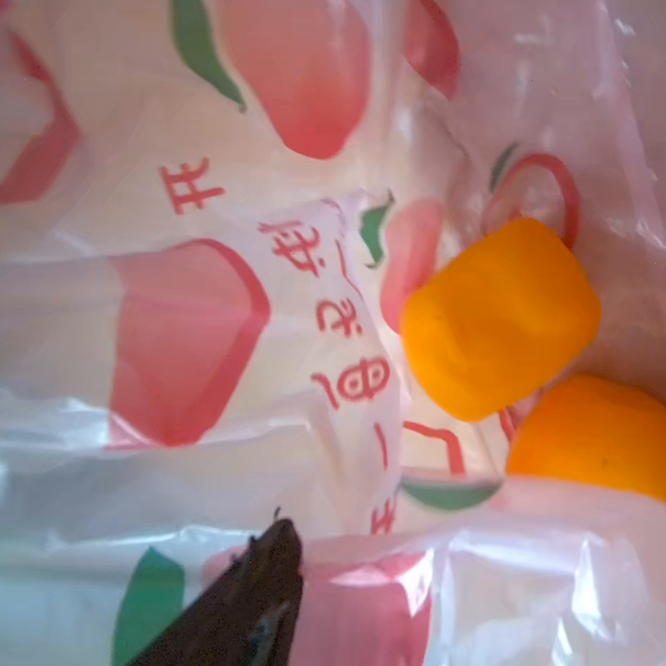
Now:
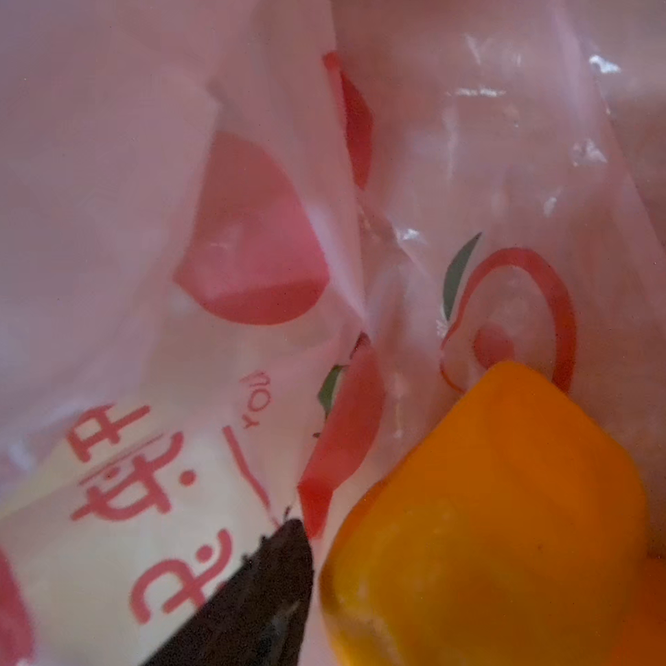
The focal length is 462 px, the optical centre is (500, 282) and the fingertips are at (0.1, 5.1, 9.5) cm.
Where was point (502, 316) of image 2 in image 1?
[529, 198]
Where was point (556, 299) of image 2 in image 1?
[569, 192]
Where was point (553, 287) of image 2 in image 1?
[567, 184]
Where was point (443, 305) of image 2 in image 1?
[489, 184]
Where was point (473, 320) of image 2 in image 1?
[509, 197]
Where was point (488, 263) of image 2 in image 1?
[524, 161]
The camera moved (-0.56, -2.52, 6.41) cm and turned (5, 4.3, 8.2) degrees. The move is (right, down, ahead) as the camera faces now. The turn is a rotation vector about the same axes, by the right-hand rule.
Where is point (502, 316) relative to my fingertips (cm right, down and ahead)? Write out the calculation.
In image 1: (529, 198)
Lens distortion: small, but non-square pixels can throw off triangulation
Depth ~ 14.3 cm
Right of the camera = (x - centre x) * depth / focal length = (502 - 500) * 14.3 / 462 = 0.1 cm
Down from the camera = (y - centre y) * depth / focal length = (316 - 282) * 14.3 / 462 = 1.1 cm
Offset = (right, down, depth) - fingertips = (0.1, 1.1, 14.3) - (0.1, 5.1, 9.5) = (0.0, -4.0, 4.8) cm
Between the fingers? no
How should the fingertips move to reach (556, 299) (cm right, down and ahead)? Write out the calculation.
In image 1: (569, 192)
Lens distortion: small, but non-square pixels can throw off triangulation
Depth ~ 13.8 cm
Right of the camera = (x - centre x) * depth / focal length = (556 - 500) * 13.8 / 462 = 1.7 cm
Down from the camera = (y - centre y) * depth / focal length = (299 - 282) * 13.8 / 462 = 0.5 cm
Offset = (right, down, depth) - fingertips = (1.7, 0.5, 13.8) - (0.1, 5.1, 9.5) = (1.6, -4.6, 4.3) cm
Between the fingers? no
